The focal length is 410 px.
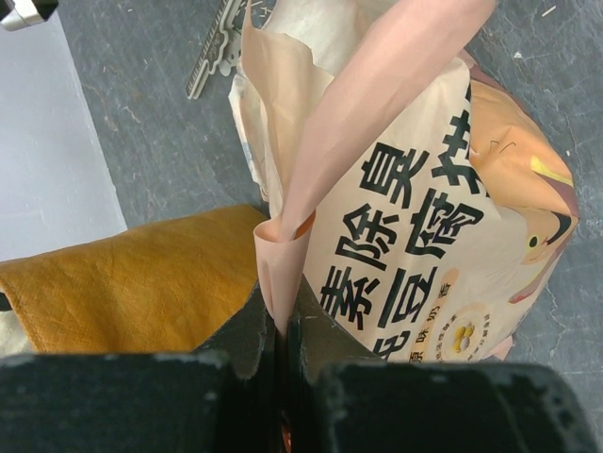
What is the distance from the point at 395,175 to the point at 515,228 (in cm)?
6.2

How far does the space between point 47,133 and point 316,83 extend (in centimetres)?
60.2

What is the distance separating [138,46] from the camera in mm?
491

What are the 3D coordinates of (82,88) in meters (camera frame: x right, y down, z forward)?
(-0.333, -0.210, 0.604)

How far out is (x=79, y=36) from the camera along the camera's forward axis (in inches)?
22.18

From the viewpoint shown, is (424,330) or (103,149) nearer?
(424,330)

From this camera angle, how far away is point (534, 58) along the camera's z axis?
0.255m

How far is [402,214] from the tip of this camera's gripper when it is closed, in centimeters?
5.0

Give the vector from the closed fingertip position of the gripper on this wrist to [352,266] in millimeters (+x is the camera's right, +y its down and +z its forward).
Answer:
(25, -4, 3)

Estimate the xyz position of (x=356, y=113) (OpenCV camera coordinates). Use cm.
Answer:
(1.1, -2.2, 8.1)

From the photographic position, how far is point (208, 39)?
1.355ft

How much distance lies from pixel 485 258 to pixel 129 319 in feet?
0.525

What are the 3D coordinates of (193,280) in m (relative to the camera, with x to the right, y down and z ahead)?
(-0.059, 0.029, 0.219)

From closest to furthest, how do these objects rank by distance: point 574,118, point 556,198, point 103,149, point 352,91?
point 352,91 → point 556,198 → point 574,118 → point 103,149

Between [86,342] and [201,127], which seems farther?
[201,127]

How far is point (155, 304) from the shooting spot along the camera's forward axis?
197 millimetres

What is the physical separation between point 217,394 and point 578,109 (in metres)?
0.292

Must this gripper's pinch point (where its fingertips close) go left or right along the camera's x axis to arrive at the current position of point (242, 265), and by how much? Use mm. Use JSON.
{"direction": "left", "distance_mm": 31}

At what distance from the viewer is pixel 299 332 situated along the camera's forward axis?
0.290 ft

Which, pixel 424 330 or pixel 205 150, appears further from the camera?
pixel 205 150

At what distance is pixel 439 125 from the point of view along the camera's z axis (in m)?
0.149

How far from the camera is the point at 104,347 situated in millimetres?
168

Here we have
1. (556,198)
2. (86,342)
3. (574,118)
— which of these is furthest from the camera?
(574,118)

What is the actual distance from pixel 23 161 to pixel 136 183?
157 mm

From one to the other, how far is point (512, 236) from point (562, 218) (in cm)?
4.4

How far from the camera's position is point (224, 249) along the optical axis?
25.9 centimetres

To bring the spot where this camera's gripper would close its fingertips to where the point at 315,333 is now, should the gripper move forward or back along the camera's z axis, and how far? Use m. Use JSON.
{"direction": "back", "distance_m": 0.061}
